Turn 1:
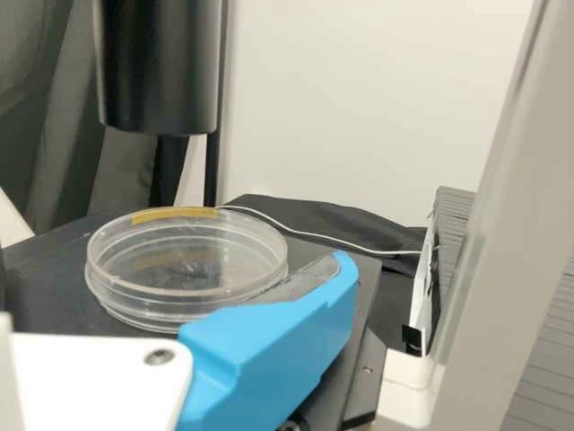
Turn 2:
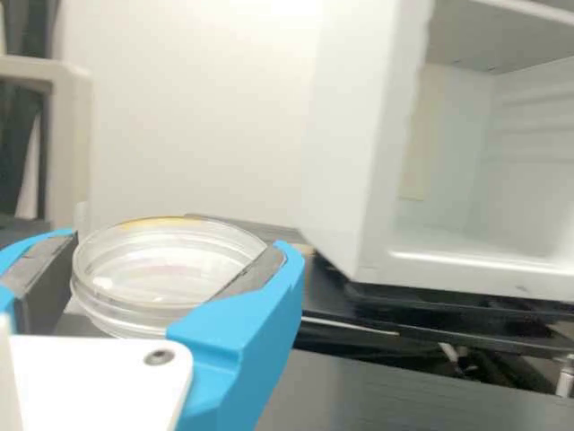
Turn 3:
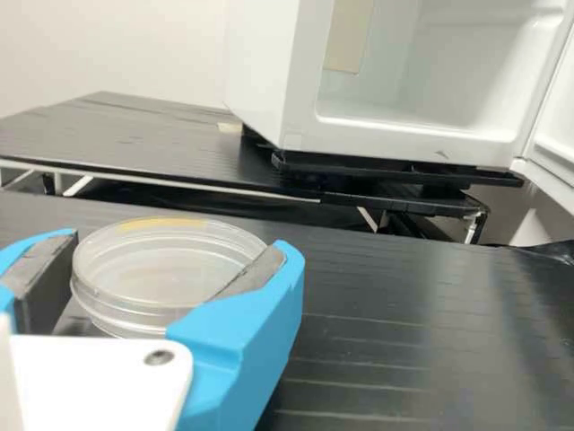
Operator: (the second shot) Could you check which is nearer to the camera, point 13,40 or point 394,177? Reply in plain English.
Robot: Weighing point 13,40 against point 394,177 for camera distance, the nearer is point 394,177.
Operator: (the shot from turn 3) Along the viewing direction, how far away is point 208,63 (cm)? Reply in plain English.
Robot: Point 208,63 has a depth from the camera of 94.4 cm.
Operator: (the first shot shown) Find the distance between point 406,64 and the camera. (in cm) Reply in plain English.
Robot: The depth of point 406,64 is 65.3 cm.
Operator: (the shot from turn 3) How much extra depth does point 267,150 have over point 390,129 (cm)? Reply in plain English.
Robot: The front-to-back separation from point 390,129 back to point 267,150 is 16.8 cm.
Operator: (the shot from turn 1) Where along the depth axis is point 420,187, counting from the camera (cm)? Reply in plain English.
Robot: Point 420,187 appears at a camera distance of 70.8 cm.
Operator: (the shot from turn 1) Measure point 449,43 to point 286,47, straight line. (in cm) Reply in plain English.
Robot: The distance of point 449,43 from point 286,47 is about 26.4 cm.
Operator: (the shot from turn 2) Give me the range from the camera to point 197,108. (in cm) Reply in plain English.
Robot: In camera coordinates, point 197,108 has a depth of 103.3 cm.
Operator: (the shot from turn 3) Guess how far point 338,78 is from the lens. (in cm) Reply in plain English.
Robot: The image puts point 338,78 at a depth of 63.9 cm.
